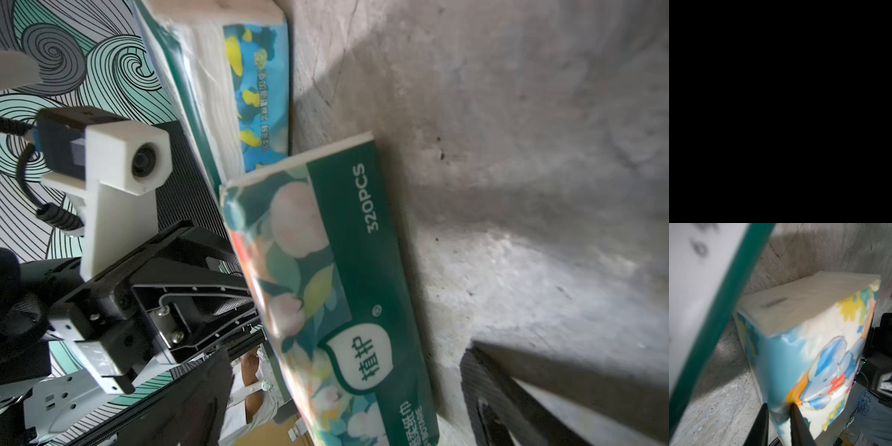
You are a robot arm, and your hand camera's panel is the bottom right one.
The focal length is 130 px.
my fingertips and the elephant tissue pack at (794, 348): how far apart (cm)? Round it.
Close to 6 centimeters.
